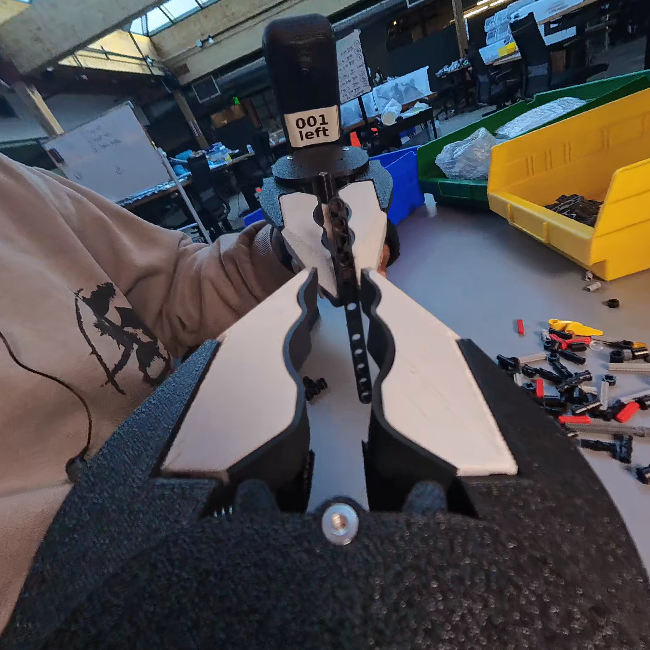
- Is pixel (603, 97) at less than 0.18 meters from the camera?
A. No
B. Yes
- A. No
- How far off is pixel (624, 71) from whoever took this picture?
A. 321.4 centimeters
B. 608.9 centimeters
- A. 321.4 centimeters
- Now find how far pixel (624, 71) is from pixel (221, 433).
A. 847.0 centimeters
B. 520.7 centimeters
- B. 520.7 centimeters
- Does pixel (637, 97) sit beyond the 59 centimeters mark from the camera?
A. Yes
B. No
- B. No
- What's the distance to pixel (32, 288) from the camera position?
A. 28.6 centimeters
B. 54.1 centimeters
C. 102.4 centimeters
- A. 28.6 centimeters
